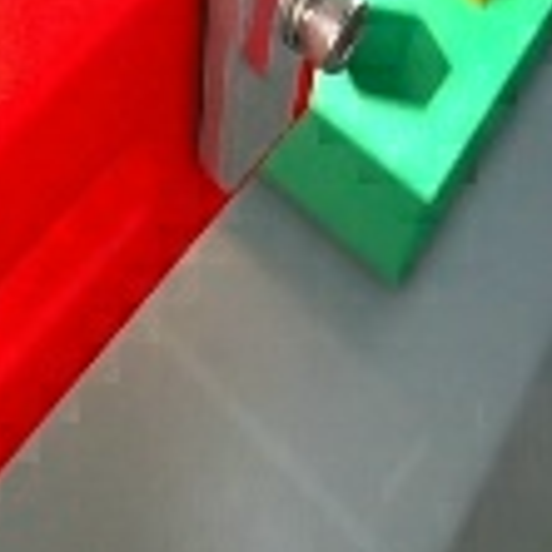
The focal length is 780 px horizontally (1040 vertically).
Q: Depth estimate for the spot at pixel [355, 241], please. Use cm. Round it.
A: 36 cm
Q: Depth estimate for the spot at pixel [410, 131], please. Use cm. Round it.
A: 34 cm
Q: Depth estimate for the spot at pixel [37, 450], please. Use cm. Round it.
A: 30 cm
Q: Depth estimate for the spot at pixel [484, 141], please. Use cm. Round it.
A: 40 cm
Q: Depth estimate for the spot at pixel [524, 350], please. Use cm. Round it.
A: 36 cm
Q: Depth estimate for the spot at pixel [479, 106], please. Use cm. Round it.
A: 35 cm
Q: Can you tell how far the spot at pixel [390, 529] is from the camera, in cm? Round it.
A: 32 cm
